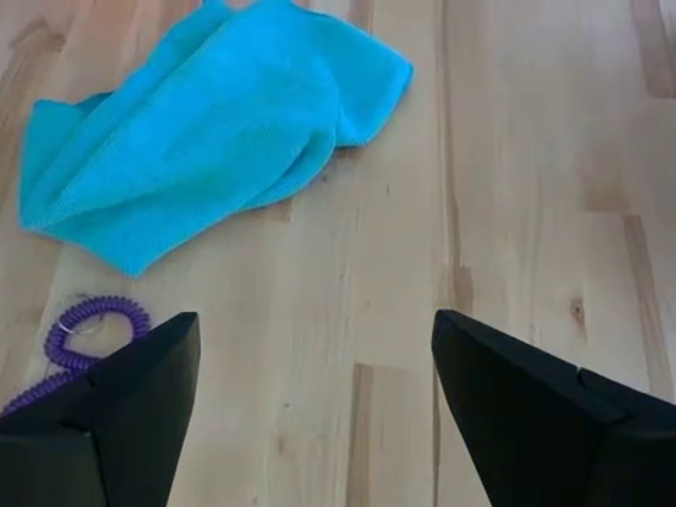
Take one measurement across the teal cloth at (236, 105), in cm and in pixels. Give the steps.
True size ≈ 24.7 cm
Opposite edges: (28, 229), (361, 32)
Size in the image = √((361 - 28)² + (229 - 32)²) = 387 px
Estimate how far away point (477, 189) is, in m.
0.297
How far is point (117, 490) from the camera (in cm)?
6.5
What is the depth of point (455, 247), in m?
0.283
